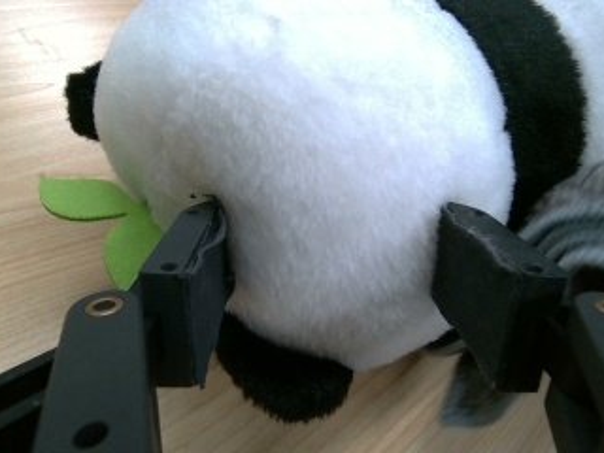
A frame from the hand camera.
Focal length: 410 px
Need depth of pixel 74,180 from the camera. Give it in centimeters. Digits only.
17.0
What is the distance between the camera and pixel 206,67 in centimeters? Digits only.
8.7
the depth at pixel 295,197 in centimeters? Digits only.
8.6
